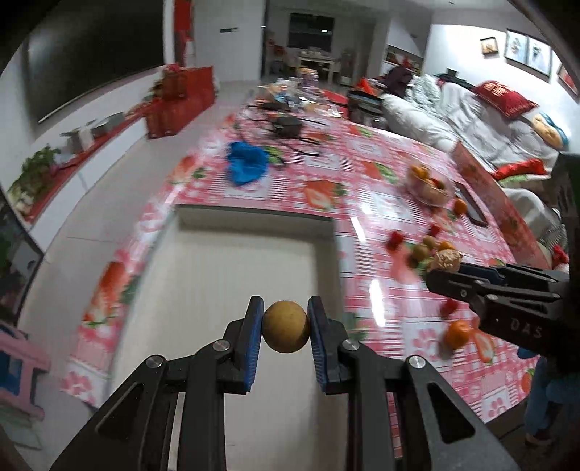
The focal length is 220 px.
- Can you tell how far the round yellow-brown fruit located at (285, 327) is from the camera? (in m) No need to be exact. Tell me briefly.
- Estimated at 0.10 metres.
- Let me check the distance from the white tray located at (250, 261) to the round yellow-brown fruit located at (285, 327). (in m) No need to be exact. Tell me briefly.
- Estimated: 0.16 metres.
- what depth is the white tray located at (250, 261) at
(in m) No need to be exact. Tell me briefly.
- Somewhere near 0.26 metres.
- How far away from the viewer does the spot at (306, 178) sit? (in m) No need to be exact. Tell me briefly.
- Depth: 0.38 metres.
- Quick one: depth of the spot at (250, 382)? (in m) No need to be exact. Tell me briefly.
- Roughly 0.07 metres.
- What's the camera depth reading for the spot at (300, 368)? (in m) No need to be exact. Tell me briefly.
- 0.18 metres.
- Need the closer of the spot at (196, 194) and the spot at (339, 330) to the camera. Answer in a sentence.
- The spot at (339, 330) sits closer.
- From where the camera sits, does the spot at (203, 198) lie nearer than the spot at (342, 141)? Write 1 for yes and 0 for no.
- 1
